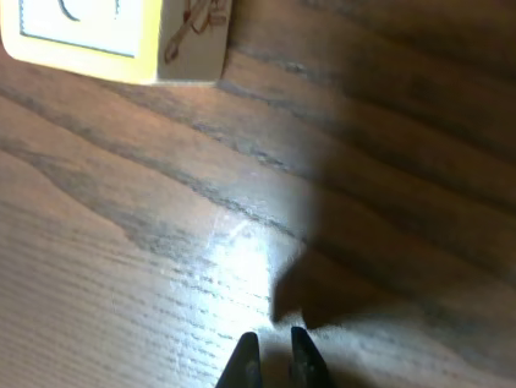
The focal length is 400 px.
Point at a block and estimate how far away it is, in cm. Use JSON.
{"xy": [138, 42], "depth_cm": 6.1}
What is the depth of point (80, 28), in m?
0.063
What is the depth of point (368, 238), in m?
0.092
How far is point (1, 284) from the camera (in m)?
0.128
